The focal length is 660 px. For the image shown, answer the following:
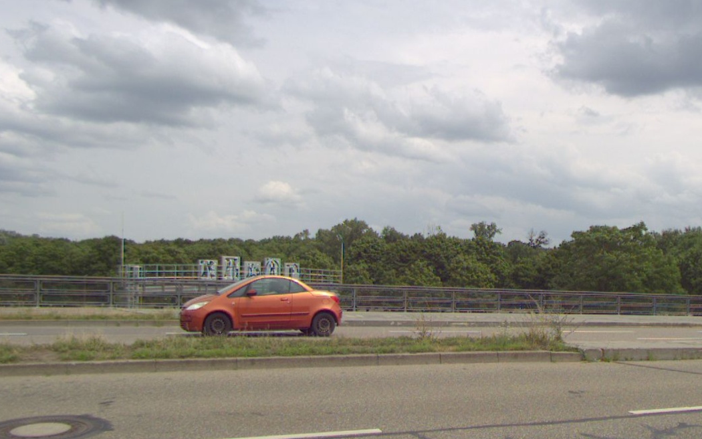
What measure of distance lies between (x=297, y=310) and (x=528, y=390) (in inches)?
351

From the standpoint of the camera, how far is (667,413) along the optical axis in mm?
6513

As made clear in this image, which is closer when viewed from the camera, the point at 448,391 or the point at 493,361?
the point at 448,391

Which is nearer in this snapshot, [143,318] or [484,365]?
[484,365]

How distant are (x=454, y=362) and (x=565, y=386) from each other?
81.8 inches

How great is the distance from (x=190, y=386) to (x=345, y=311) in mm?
8931

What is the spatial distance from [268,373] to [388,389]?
1751 millimetres

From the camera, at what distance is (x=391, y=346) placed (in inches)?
386

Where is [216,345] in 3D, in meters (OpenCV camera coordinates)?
(-1.85, 1.70, 9.36)

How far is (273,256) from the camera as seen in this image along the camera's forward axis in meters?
49.5

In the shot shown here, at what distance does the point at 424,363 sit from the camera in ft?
31.2

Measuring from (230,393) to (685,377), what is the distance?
6327mm

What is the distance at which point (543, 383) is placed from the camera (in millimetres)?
8142

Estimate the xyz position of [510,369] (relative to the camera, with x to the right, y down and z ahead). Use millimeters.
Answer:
(2286, 2048, 9106)

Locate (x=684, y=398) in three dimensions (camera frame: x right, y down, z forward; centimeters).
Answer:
(393, 201, 725)

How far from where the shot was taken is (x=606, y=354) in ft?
35.1

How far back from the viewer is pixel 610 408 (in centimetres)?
675

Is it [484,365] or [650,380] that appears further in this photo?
[484,365]

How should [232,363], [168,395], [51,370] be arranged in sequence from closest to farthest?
[168,395] < [51,370] < [232,363]

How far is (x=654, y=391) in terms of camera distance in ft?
25.4

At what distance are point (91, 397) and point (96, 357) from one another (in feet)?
5.37

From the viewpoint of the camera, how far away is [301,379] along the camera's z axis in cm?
812

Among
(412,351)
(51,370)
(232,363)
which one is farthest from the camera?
(412,351)
